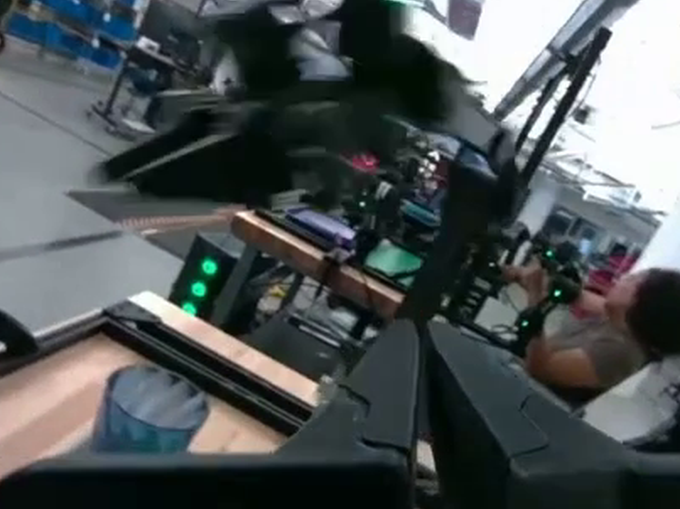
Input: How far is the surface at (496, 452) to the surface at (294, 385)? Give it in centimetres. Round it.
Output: 77
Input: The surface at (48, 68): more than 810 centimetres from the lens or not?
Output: no
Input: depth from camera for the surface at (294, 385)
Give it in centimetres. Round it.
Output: 81
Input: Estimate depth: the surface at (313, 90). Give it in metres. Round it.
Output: 0.33
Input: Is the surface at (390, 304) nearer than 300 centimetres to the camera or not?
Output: yes
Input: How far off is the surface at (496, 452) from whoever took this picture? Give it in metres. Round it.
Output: 0.06
